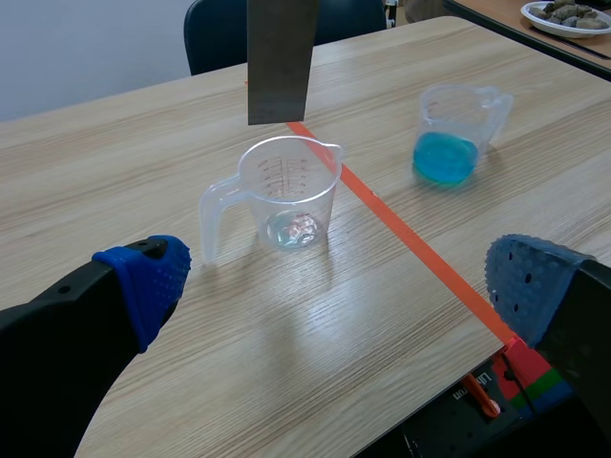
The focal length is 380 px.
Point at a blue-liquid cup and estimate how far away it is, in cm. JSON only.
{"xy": [452, 124], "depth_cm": 40.1}
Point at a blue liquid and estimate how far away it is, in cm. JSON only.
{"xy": [444, 156], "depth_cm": 43.3}
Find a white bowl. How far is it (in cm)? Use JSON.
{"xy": [541, 24], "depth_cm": 75.2}
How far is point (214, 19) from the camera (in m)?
0.684
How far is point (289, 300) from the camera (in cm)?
35.5
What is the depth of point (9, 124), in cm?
53.9
